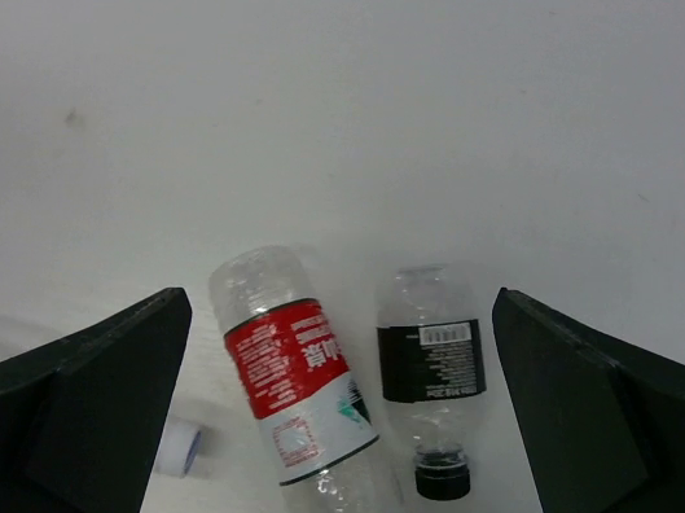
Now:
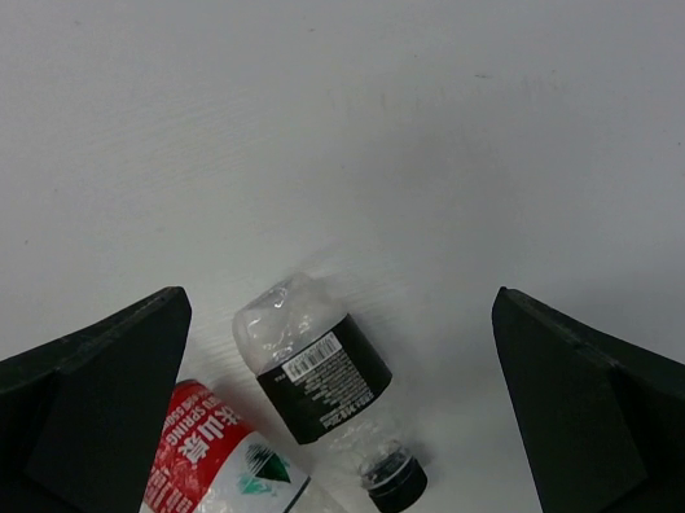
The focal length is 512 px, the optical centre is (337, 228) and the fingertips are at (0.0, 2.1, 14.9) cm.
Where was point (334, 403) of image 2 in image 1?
[445, 379]
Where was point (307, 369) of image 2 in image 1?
[438, 341]
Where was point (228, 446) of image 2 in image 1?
[338, 369]
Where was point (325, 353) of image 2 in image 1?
[457, 336]
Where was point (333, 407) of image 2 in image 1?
[442, 382]
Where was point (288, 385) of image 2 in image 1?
[414, 346]
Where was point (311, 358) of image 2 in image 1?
[445, 334]
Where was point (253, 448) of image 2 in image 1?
[352, 383]
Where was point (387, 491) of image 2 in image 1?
[436, 477]
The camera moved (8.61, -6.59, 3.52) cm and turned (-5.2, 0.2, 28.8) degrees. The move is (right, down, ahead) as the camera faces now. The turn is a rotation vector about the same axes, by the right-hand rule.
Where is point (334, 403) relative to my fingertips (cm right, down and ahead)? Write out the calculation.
Same point in image 1: (445, 379)
Lens distortion: small
With the camera's turn undone = (445, 379) rotated by (5.2, -0.2, -28.8) degrees = (488, 263)
Disparity in x = 488 - 334 = 154 px
Pixels from centre = 488 - 337 = 151 px
Depth = (focal length · move right - pixels from centre · move ahead) / disparity = (512 · 8.61 - 151 · 3.52) / 154 = (4408.32 - 531.52) / 154 = 3876.8 / 154 = 25.2 cm
Right of the camera = (x - centre x) · depth / focal length = (334 - 337) · 25.2 / 512 = -0.1 cm
Down from the camera = (y - centre y) · depth / focal length = (403 - 228) · 25.2 / 512 = 8.6 cm
Offset = (right, down, depth) - fingertips = (-0.1, 8.6, 25.2) - (0.0, 2.1, 14.9) = (-0.1, 6.5, 10.3) cm
Would the fingertips close on that exact spot? no
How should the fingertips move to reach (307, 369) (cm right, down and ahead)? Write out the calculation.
Same point in image 1: (438, 341)
Lens distortion: small
With the camera's turn undone = (438, 341) rotated by (5.2, -0.2, -28.8) degrees = (465, 234)
Disparity in x = 465 - 307 = 158 px
Pixels from centre = 465 - 337 = 128 px
Depth = (focal length · move right - pixels from centre · move ahead) / disparity = (512 · 8.61 - 128 · 3.52) / 158 = (4408.32 - 450.56) / 158 = 3957.76 / 158 = 25.0 cm
Right of the camera = (x - centre x) · depth / focal length = (307 - 337) · 25.0 / 512 = -1.5 cm
Down from the camera = (y - centre y) · depth / focal length = (369 - 228) · 25.0 / 512 = 6.9 cm
Offset = (right, down, depth) - fingertips = (-1.5, 6.9, 25.0) - (0.0, 2.1, 14.9) = (-1.5, 4.8, 10.1) cm
Would the fingertips close on that exact spot? no
